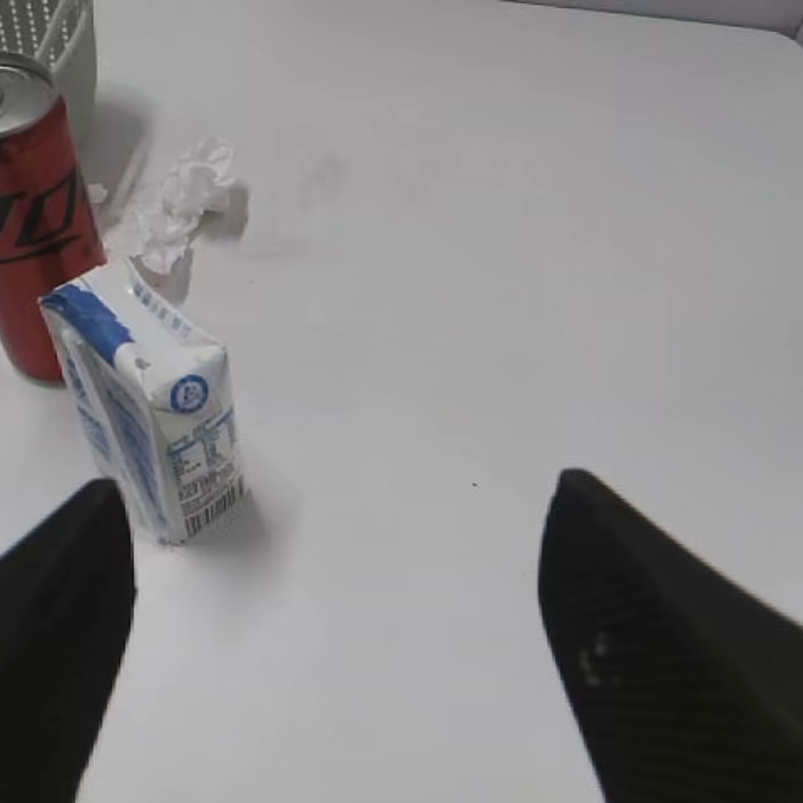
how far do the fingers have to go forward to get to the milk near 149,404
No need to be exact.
14 centimeters in the pointing direction.

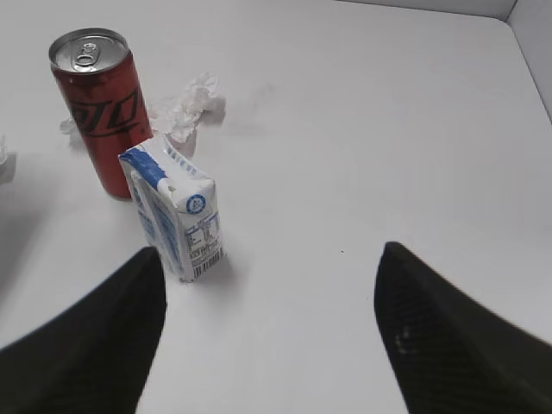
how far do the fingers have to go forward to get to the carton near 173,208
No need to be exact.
14 centimeters in the pointing direction.

